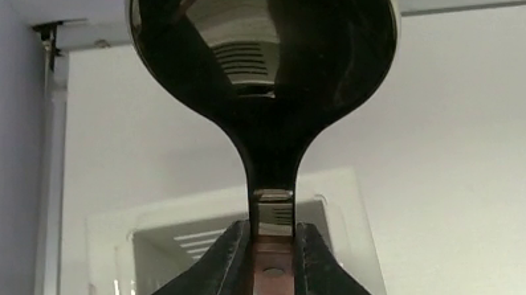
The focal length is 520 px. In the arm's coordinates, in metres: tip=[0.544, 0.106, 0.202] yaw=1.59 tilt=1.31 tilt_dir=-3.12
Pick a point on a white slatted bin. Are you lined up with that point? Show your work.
White slatted bin: pixel (176, 241)
Going straight down, the gripper lands at: (270, 235)
Gap right in the picture ≈ -0.039 m
Gap up in the picture ≈ 0.014 m
Picture right, in the arm's axes = (cos(yaw), sin(yaw)) = (cos(1.59), sin(1.59)) = (-0.019, 1.000)
Picture up, in the arm's axes = (-sin(yaw), cos(yaw)) = (-1.000, -0.019)
Move = gap right * picture right + gap up * picture up = -0.039 * (-0.019, 1.000) + 0.014 * (-1.000, -0.019) = (-0.013, -0.039) m
Goal = tip + move = (0.544, 0.106) + (-0.013, -0.039) = (0.531, 0.067) m
Length of the move = sqrt((-0.013)^2 + (-0.039)^2) = 0.041 m
Lined up (within 0.02 m)? 0.041 >= 0.02, so no
